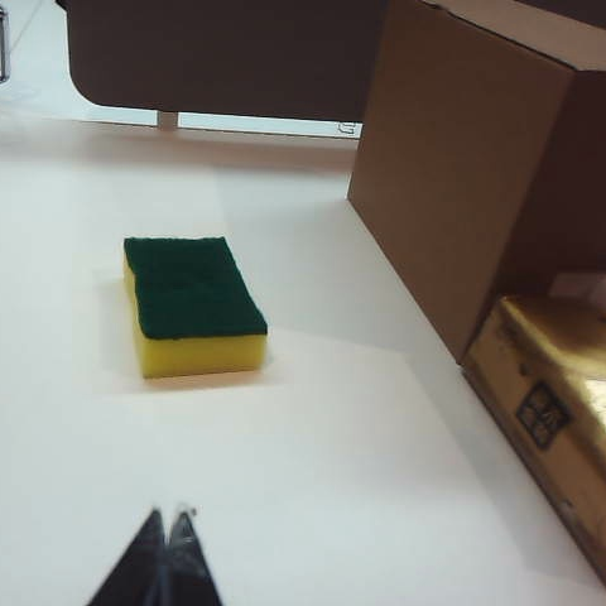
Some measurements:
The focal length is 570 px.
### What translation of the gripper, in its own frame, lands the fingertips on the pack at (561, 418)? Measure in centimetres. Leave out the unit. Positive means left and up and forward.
-16.3, -9.5, 14.3

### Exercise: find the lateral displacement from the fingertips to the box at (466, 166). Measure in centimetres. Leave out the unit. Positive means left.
-14.9

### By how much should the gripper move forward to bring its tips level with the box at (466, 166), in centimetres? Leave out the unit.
27.3

